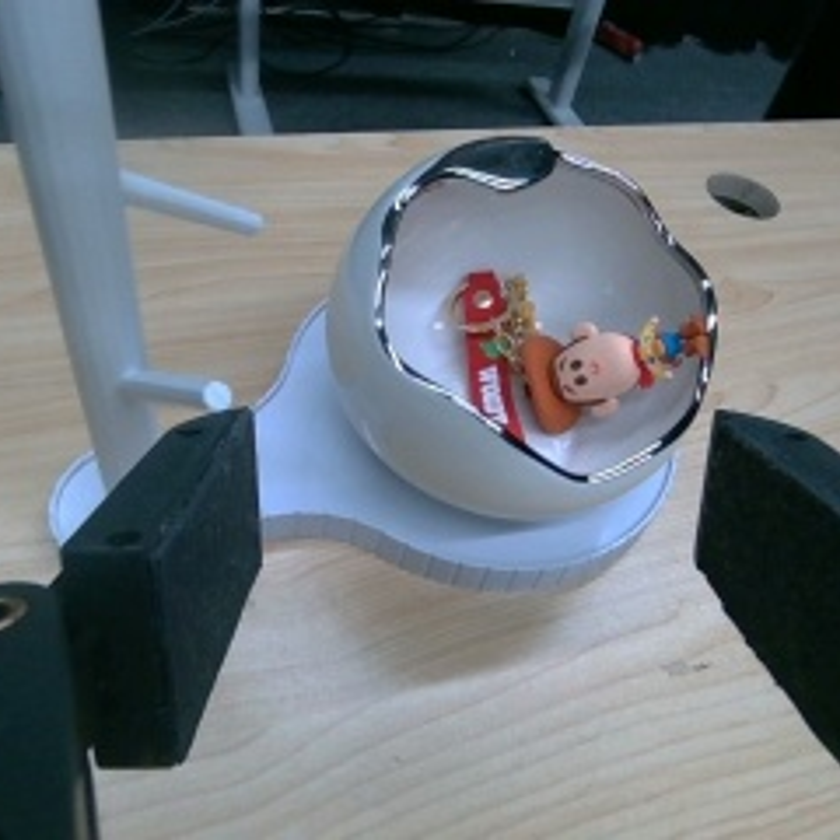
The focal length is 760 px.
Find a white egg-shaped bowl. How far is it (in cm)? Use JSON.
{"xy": [547, 236], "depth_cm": 30.8}
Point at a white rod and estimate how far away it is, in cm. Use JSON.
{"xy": [40, 71], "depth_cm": 14.3}
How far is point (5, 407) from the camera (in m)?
0.295
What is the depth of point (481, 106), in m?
1.825
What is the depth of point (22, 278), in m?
0.339
